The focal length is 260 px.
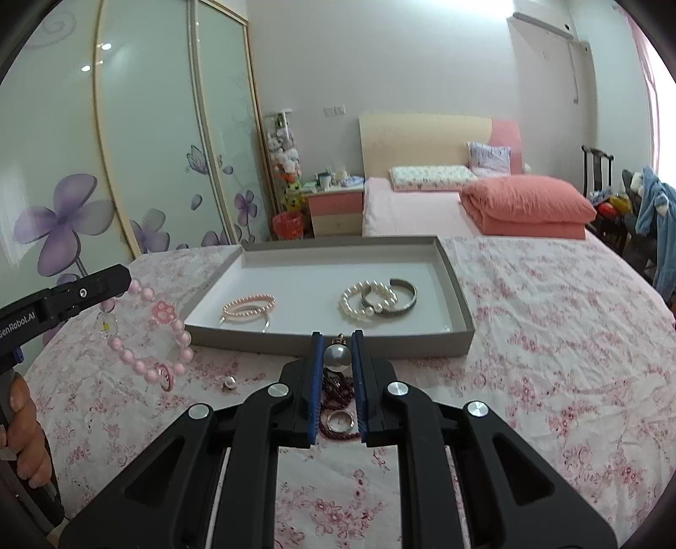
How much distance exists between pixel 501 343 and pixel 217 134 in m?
1.853

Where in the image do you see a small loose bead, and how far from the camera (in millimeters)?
(230, 383), 221 millimeters

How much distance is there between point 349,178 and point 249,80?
4.302 feet

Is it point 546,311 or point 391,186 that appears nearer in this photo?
point 546,311

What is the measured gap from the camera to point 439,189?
1.670 m

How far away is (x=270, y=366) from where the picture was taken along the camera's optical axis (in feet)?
0.799

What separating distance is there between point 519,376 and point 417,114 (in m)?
2.201

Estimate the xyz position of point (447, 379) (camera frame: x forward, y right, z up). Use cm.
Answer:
(20.4, 9.8, -9.3)

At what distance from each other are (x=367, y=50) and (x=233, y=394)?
244.4 centimetres

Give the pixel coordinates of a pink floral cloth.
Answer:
[549,338]

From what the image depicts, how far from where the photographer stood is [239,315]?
0.305m

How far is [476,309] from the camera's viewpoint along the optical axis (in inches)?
10.73

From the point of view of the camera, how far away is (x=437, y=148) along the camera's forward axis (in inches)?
74.87

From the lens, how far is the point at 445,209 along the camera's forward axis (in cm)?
139.7

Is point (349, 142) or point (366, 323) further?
point (349, 142)

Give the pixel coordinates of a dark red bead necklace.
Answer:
(336, 391)

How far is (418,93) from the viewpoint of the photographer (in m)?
1.734

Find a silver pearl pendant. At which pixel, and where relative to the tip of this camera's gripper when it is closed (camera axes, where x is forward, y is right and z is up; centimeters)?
(337,356), offset (-1.4, -0.1, -0.1)

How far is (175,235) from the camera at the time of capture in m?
1.168

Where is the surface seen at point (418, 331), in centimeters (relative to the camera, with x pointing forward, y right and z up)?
(25.8, 8.5, -6.0)
